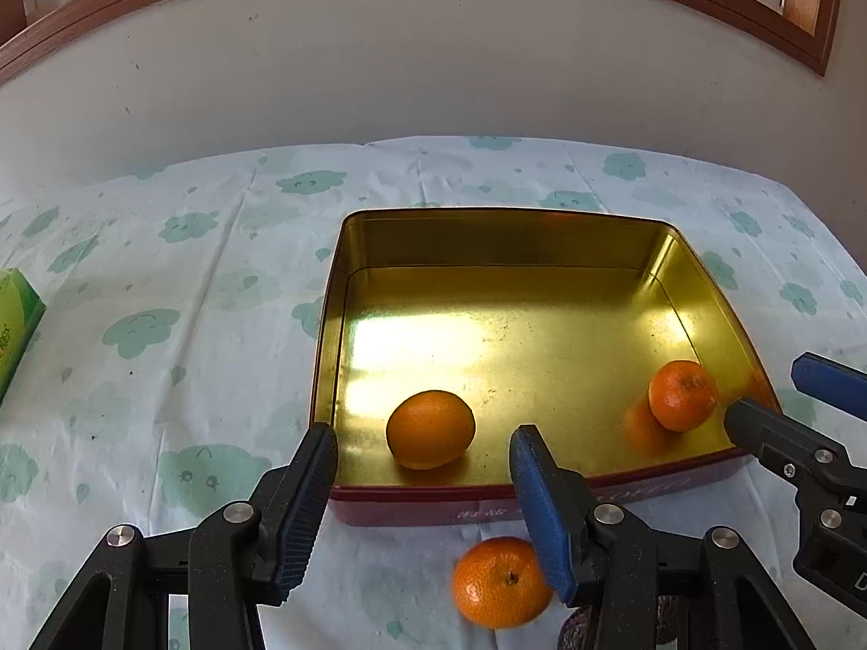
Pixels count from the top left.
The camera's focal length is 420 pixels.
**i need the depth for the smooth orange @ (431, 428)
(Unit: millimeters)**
I'd estimate 179 mm.

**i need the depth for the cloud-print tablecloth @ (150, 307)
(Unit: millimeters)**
I'd estimate 265 mm.

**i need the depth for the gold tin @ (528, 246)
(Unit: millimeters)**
I'd estimate 274 mm.

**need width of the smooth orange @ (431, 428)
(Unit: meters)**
About 0.042 m, judging by the image.

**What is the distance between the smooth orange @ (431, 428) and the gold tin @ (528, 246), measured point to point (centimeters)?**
About 15.4 cm, straight-line.

